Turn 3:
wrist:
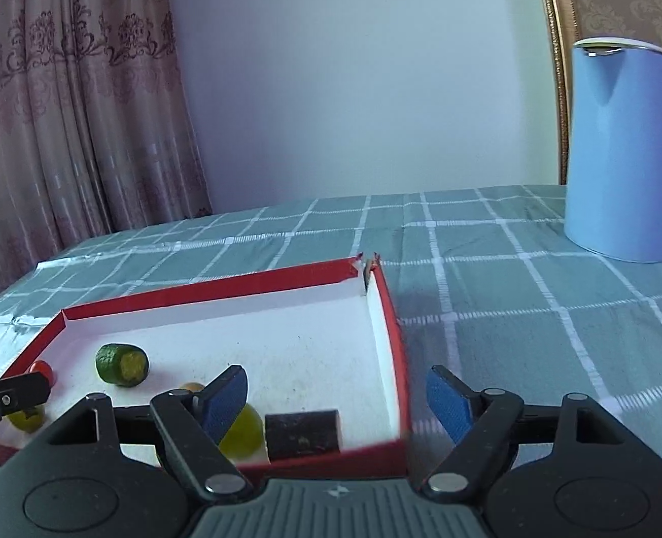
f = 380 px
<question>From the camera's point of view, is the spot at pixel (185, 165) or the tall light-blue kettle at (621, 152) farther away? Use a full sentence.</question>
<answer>Of the tall light-blue kettle at (621, 152) and the spot at pixel (185, 165), the one sitting further away is the spot at pixel (185, 165).</answer>
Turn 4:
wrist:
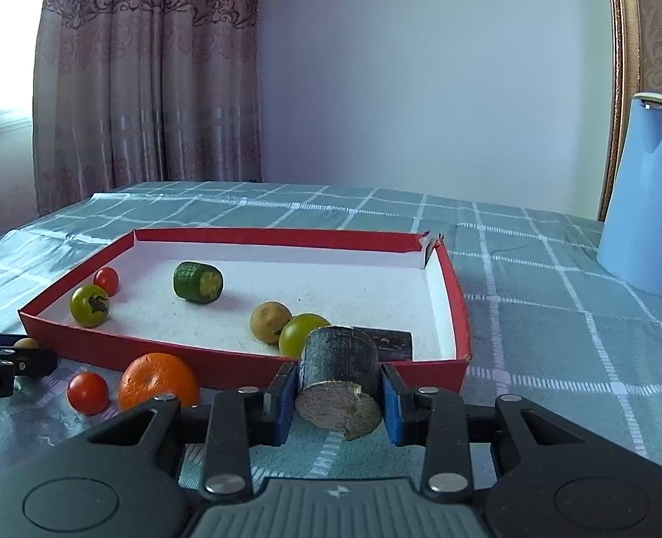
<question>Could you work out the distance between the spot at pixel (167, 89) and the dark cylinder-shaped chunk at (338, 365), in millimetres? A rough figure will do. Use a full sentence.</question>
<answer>The spot at pixel (167, 89) and the dark cylinder-shaped chunk at (338, 365) are 1221 mm apart.</answer>
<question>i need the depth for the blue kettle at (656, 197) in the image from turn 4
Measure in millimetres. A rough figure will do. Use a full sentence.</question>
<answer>The distance from the camera to the blue kettle at (656, 197) in the image from turn 4 comes out to 309 mm.</answer>
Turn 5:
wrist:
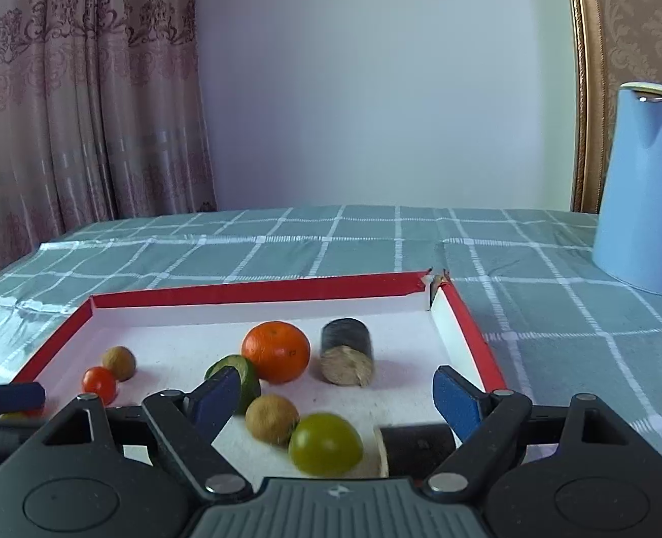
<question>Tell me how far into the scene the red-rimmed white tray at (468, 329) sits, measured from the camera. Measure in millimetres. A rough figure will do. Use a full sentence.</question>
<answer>The estimated depth of the red-rimmed white tray at (468, 329) from the camera is 238 mm.</answer>
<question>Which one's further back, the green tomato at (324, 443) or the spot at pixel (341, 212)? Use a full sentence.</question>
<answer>Between the green tomato at (324, 443) and the spot at pixel (341, 212), the one lying at greater depth is the spot at pixel (341, 212).</answer>
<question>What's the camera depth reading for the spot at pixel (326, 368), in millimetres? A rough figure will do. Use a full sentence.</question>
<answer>By my estimate, the spot at pixel (326, 368) is 235 mm from the camera.</answer>
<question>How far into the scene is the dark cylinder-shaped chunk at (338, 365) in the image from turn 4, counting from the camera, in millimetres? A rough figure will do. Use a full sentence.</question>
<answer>The dark cylinder-shaped chunk at (338, 365) in the image from turn 4 is at a depth of 127 mm.</answer>
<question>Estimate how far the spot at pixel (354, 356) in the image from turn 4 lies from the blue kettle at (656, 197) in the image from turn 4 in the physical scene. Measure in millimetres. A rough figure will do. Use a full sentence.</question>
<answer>The blue kettle at (656, 197) in the image from turn 4 and the spot at pixel (354, 356) in the image from turn 4 are 420 mm apart.</answer>
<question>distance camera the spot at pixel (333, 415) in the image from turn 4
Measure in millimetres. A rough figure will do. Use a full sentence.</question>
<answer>Measured from the camera, the spot at pixel (333, 415) in the image from turn 4 is 125 mm away.</answer>
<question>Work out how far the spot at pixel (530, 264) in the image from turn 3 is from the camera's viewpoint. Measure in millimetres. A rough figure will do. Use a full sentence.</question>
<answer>Relative to the camera, the spot at pixel (530, 264) in the image from turn 3 sits at a depth of 336 mm.</answer>
